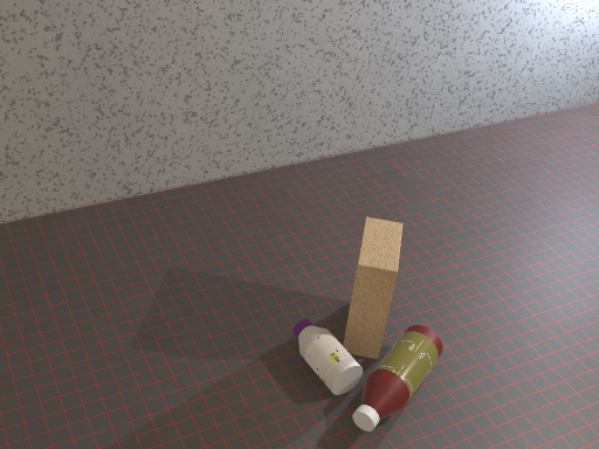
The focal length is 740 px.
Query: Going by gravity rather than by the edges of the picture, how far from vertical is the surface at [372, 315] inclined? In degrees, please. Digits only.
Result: 0
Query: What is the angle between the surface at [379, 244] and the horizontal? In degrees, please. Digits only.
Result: 0
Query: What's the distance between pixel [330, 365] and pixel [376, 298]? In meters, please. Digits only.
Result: 0.103
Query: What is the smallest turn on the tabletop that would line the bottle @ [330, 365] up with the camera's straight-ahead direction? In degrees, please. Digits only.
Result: 37
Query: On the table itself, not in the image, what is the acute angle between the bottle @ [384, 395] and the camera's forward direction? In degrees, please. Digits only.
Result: 30
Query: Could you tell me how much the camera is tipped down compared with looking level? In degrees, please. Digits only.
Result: 38
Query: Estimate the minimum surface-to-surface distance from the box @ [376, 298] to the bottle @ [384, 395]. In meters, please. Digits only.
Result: 0.015
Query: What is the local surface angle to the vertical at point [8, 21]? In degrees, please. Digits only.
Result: 0
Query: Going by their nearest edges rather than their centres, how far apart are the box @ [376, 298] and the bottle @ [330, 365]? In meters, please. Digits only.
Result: 0.013
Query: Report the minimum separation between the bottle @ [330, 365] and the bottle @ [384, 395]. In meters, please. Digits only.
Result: 0.012
